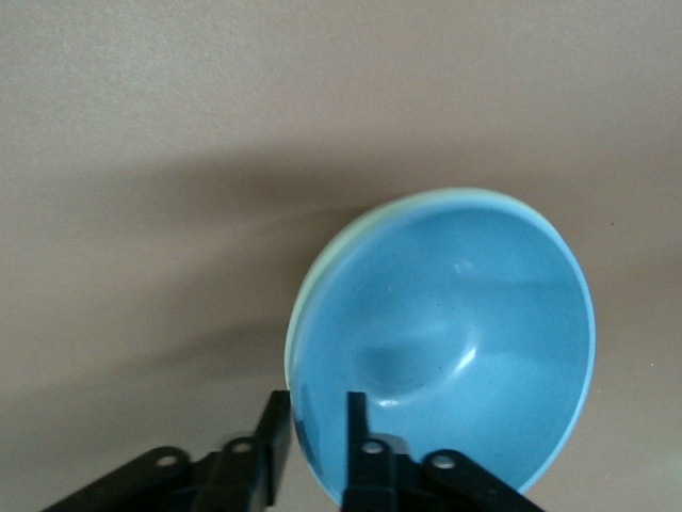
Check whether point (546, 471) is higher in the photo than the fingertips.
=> no
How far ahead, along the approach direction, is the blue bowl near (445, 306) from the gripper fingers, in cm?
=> 5.2 cm
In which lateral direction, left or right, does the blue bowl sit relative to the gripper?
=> right
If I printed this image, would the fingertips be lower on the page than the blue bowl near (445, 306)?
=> yes
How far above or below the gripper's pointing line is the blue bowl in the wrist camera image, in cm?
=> up by 3.4 cm
